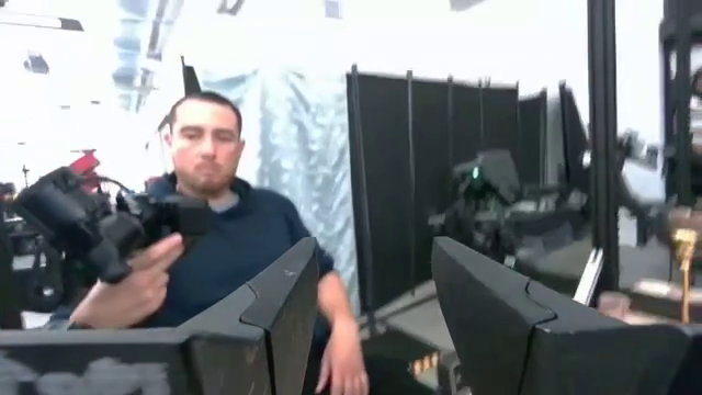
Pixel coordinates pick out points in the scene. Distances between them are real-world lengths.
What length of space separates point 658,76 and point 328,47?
2.524m

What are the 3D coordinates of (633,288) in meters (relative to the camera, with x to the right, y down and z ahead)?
(0.590, 0.191, 0.732)

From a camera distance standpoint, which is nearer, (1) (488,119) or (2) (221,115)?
(2) (221,115)

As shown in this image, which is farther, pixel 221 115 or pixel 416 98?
pixel 416 98

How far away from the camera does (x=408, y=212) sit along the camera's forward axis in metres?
2.751

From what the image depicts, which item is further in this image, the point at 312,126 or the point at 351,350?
the point at 312,126

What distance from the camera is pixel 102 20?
121.00 inches

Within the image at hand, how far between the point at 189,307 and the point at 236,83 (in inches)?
53.34

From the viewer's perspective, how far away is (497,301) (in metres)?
0.071

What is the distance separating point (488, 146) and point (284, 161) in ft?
7.311

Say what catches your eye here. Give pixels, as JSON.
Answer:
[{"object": "person", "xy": [214, 237]}]

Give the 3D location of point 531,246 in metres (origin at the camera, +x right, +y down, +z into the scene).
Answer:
(0.467, 0.129, 0.908)

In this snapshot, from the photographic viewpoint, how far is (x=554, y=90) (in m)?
3.801

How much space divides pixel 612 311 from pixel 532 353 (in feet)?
1.988

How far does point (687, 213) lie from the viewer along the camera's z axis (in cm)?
142.0

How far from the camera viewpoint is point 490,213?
2.714 ft

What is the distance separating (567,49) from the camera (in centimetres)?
370.1

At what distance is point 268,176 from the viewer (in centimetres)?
186.5
